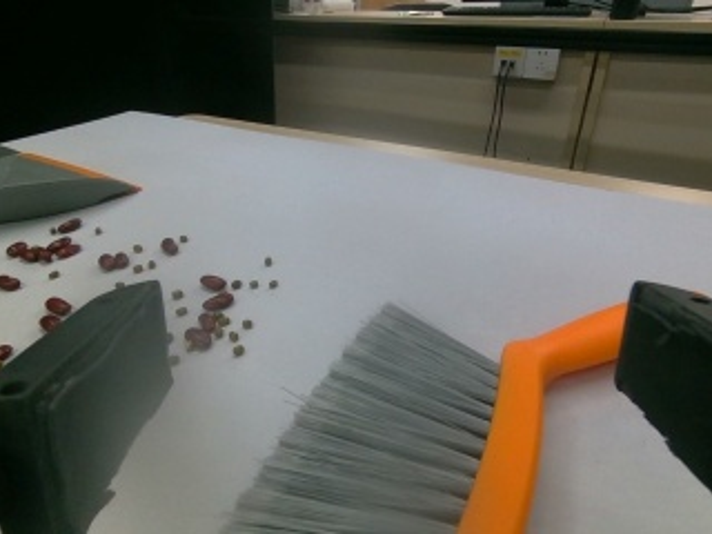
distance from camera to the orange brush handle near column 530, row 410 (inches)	6.5
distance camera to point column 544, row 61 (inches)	51.7
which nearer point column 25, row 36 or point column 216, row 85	point column 25, row 36
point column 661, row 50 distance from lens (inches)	41.9
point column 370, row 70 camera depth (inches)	59.8
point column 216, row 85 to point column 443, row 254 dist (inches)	51.0
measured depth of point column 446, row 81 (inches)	56.7
